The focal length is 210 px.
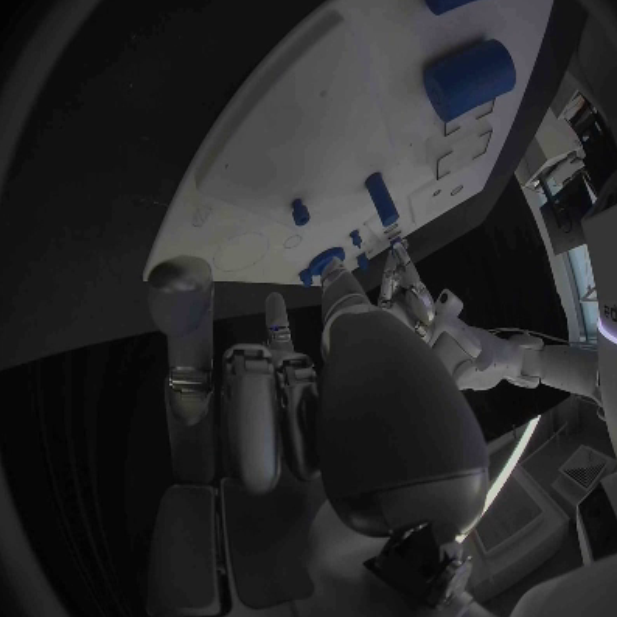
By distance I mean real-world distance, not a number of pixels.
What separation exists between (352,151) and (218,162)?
0.300 ft

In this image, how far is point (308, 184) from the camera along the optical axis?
151 mm

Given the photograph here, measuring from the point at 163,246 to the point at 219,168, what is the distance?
0.086 meters

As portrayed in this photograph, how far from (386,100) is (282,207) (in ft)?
0.339

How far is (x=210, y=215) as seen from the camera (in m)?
0.152

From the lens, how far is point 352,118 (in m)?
0.110

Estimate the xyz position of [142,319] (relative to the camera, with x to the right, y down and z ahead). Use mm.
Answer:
(-224, 7, 232)

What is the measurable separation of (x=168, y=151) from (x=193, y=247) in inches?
3.28

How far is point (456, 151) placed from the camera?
15.4 centimetres

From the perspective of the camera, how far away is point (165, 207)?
130 mm

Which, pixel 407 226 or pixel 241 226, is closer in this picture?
pixel 241 226

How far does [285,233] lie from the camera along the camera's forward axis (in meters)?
0.226

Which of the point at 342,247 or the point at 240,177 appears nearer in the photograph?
the point at 240,177

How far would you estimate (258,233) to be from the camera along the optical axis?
0.204 metres

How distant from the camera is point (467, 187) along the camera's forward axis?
26.0 cm

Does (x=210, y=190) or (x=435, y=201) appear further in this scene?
(x=435, y=201)

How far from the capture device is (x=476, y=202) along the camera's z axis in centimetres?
36.2

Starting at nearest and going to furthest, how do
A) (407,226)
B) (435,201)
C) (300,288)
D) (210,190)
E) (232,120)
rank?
(232,120) → (210,190) → (435,201) → (407,226) → (300,288)

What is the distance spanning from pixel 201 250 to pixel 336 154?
13.6 cm

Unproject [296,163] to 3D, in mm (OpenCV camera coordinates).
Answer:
(-9, -78, 129)

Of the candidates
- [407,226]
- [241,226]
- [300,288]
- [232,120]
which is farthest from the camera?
[300,288]

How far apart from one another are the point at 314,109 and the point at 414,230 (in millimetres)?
366

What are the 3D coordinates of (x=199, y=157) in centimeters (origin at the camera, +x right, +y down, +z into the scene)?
(-6.8, -7.5, 10.8)
